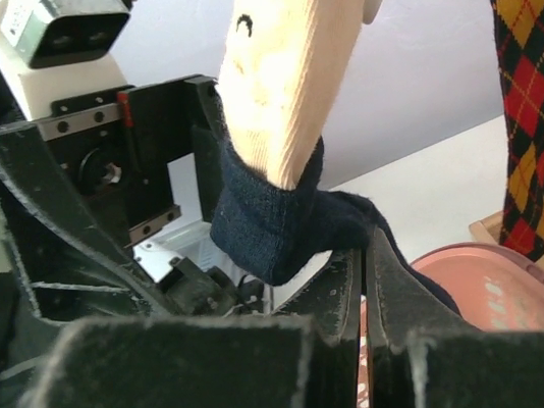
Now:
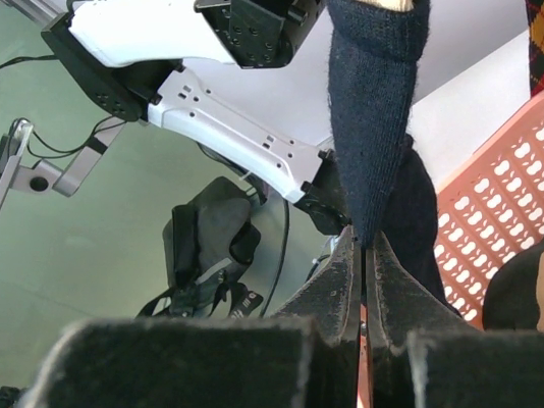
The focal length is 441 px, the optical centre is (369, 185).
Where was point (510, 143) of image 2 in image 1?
hidden
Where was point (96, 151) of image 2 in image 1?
out of view
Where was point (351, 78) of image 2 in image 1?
moved
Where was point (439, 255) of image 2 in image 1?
out of view
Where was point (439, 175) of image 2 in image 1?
hidden
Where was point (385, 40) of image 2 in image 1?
moved
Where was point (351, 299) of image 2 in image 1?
on the gripper
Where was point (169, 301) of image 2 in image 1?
out of view
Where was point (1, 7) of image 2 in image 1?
out of view
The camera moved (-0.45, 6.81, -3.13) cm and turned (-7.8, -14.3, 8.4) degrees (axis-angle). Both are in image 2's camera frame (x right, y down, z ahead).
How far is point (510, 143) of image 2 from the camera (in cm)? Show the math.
In image 1: hidden, so can't triangulate
Depth ≈ 35.5 cm
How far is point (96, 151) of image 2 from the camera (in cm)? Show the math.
In image 1: out of view, so can't triangulate
Depth ≈ 72.5 cm
